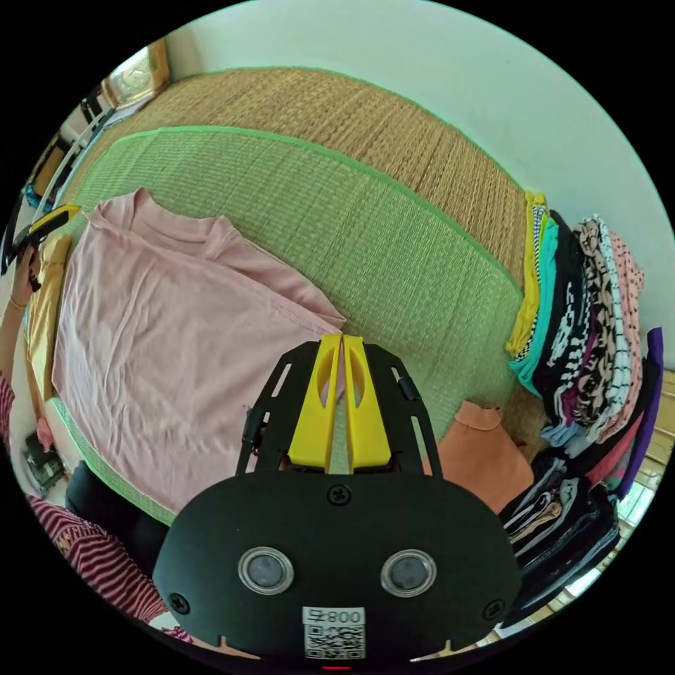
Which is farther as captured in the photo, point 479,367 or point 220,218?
point 479,367

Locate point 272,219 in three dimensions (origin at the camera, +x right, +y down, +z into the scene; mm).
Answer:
(-101, -187, 254)

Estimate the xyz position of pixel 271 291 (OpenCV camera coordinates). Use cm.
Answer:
(-9.6, -7.4, 26.1)

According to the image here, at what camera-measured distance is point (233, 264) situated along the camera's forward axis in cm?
24.6

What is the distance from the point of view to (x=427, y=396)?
0.317 meters

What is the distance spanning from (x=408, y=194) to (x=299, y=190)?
183 millimetres

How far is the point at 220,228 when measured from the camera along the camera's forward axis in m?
0.222

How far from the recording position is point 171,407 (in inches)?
9.78

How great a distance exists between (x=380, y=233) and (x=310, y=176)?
15.1cm

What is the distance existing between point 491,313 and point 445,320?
0.397 ft

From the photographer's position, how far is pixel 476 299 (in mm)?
315

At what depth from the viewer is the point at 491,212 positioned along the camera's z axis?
30.2 cm

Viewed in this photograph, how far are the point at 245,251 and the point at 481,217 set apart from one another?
45.3cm

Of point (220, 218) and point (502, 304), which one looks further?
point (502, 304)

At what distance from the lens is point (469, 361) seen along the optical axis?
0.322 metres

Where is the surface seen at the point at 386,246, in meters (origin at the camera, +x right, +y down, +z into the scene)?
(0.072, -0.152, 0.281)

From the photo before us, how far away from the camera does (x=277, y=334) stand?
10.57 inches

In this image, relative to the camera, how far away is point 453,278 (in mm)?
302

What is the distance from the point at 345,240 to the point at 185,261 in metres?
0.253

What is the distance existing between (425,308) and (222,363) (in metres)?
0.323
